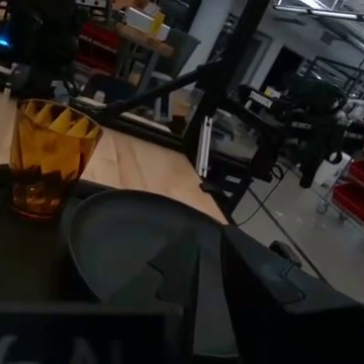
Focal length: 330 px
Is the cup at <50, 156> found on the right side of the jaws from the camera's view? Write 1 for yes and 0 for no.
0

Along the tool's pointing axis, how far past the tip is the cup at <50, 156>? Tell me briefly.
22.7cm or so.

